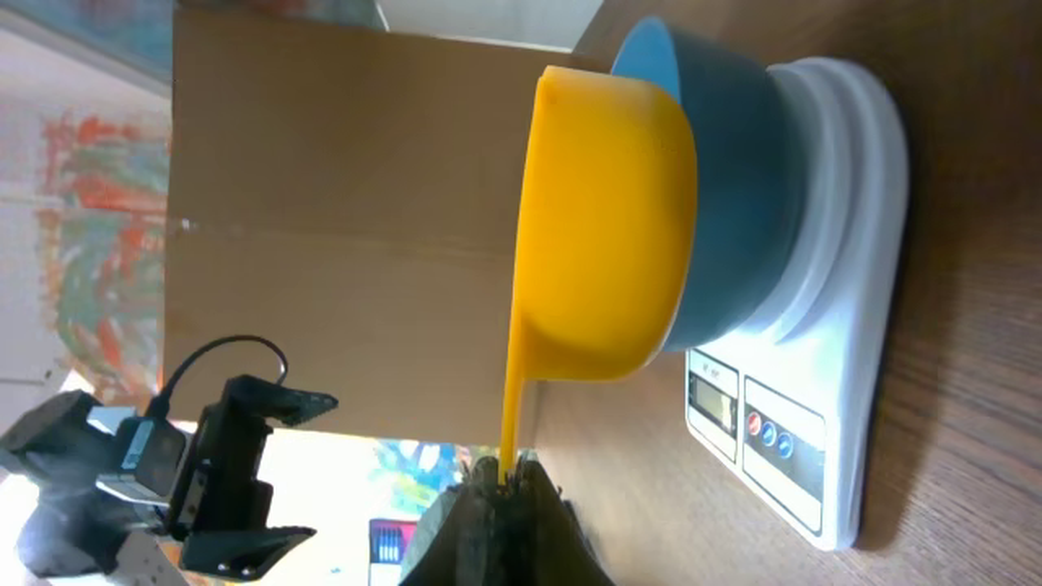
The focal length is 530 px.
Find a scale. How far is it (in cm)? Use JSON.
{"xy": [779, 389], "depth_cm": 25.7}
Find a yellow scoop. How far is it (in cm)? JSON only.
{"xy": [606, 220], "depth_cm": 9.8}
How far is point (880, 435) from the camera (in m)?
0.220
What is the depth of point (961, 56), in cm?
19.8
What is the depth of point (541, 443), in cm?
101.3
